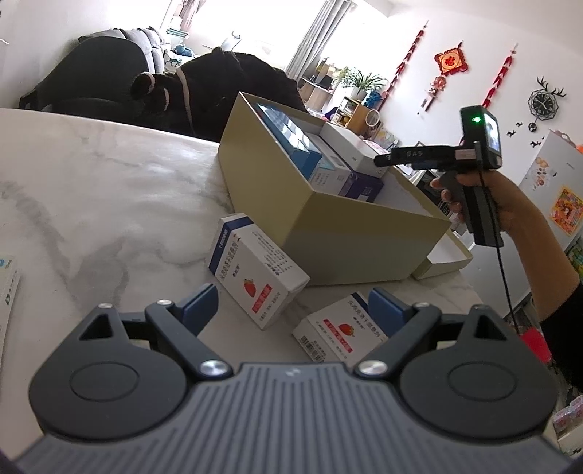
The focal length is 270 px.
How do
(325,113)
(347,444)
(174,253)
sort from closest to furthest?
1. (347,444)
2. (174,253)
3. (325,113)

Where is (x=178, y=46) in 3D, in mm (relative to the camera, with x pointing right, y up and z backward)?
(-1301, 2049, -2381)

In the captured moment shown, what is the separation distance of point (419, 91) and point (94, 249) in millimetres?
3177

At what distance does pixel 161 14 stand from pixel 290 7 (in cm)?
226.5

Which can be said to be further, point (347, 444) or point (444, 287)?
point (444, 287)

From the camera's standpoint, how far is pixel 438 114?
2278mm

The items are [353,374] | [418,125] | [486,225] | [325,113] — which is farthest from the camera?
[325,113]

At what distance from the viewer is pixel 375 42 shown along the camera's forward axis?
314.6 cm

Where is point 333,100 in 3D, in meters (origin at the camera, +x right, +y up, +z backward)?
(0.600, 1.880, -3.725)

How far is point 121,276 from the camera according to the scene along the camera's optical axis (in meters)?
0.183

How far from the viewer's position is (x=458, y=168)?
0.291 m

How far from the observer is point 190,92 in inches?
29.96

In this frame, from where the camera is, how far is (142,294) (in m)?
0.183

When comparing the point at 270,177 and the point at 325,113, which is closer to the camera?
the point at 270,177

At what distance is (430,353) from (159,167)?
355mm

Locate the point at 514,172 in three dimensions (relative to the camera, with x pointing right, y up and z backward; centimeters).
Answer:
(172.3, 42.4, -157.0)

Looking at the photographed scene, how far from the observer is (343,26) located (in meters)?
3.728

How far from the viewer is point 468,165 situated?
0.276m

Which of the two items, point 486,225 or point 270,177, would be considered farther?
point 486,225

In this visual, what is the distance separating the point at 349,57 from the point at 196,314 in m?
4.523

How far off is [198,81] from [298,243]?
802 millimetres

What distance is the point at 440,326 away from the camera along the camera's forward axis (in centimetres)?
8.4

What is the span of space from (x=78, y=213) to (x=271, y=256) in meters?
0.194
